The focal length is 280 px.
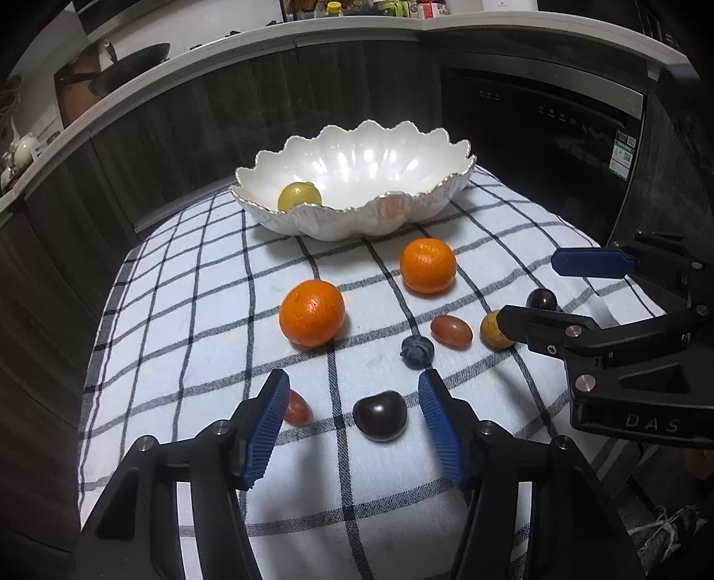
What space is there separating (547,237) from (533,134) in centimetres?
40.5

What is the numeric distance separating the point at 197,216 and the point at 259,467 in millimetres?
421

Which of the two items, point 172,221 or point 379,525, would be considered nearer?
point 379,525

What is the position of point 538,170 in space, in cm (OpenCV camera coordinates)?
(41.1, -27.7, 48.6)

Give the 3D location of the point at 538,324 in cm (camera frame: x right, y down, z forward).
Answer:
(8.1, 1.4, 10.3)

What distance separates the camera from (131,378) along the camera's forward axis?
178mm

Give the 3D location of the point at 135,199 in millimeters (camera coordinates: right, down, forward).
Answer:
(-616, -264, 559)

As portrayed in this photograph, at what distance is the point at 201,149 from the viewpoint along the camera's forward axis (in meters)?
0.572

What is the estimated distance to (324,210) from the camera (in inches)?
7.89

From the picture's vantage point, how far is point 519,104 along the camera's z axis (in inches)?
17.03

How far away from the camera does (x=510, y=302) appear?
7.59 inches

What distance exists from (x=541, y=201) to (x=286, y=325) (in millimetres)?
637

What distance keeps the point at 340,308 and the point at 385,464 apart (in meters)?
0.101

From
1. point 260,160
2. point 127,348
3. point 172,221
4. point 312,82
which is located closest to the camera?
point 127,348

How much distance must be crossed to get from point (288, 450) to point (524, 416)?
14.1 centimetres

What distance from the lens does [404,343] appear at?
0.558 feet

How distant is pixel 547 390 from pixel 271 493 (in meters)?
0.178

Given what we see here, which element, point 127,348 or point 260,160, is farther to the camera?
point 260,160

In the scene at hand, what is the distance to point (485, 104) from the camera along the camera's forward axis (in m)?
0.527

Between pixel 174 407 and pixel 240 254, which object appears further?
pixel 240 254

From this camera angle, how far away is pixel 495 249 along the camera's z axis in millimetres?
238

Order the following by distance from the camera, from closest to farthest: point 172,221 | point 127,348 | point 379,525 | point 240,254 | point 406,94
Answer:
1. point 379,525
2. point 127,348
3. point 240,254
4. point 172,221
5. point 406,94

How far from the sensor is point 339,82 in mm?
590
